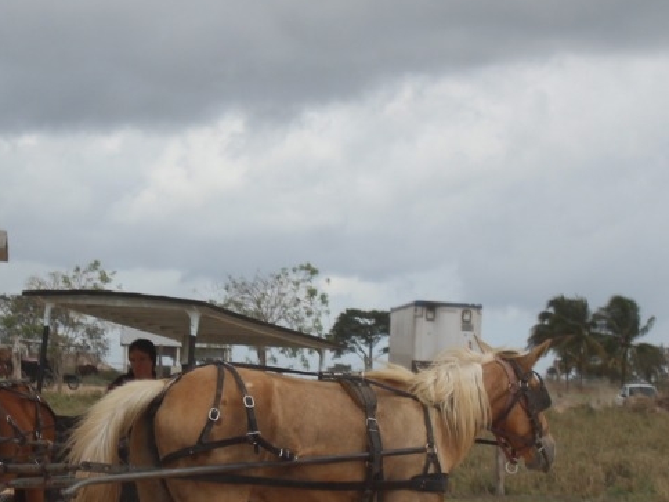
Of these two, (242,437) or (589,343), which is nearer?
(242,437)

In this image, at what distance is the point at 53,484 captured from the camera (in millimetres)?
9422

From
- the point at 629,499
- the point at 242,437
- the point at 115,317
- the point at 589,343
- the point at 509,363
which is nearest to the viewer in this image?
the point at 242,437

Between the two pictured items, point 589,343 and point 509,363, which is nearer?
point 509,363

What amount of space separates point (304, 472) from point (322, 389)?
1.85ft

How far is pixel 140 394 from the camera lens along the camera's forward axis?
29.8 ft

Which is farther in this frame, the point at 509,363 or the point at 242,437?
the point at 509,363

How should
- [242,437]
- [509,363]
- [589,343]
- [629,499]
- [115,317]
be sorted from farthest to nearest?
[589,343], [629,499], [115,317], [509,363], [242,437]

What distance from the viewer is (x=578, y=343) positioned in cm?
7286

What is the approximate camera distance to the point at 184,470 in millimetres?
8721

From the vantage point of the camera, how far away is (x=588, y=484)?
2712cm

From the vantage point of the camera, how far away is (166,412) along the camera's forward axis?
8939 millimetres

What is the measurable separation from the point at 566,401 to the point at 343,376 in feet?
157

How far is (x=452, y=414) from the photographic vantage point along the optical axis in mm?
9827

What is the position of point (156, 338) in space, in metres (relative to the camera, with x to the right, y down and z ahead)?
(-1.67, 0.82, 16.13)

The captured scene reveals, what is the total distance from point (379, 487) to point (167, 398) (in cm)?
125

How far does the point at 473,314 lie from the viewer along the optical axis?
160 ft

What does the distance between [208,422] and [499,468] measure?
1785cm

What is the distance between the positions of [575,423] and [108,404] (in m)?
33.5

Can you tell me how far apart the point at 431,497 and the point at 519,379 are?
1.23 meters

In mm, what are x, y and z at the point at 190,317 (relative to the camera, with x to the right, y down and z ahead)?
(-1153, 530, 13687)

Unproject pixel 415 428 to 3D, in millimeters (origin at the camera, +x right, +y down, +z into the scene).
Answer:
(448, 985, 9590)

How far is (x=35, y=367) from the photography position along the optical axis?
15427 mm
